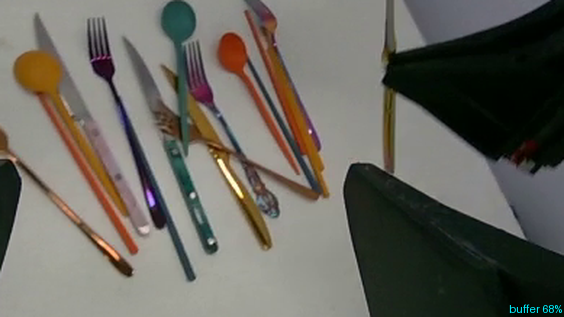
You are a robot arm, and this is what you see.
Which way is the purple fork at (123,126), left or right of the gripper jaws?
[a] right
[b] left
b

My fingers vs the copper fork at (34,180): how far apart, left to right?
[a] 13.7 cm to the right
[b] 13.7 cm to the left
b

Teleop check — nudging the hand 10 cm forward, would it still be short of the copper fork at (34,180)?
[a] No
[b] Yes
b

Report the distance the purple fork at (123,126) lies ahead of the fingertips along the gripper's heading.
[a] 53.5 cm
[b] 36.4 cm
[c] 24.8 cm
c

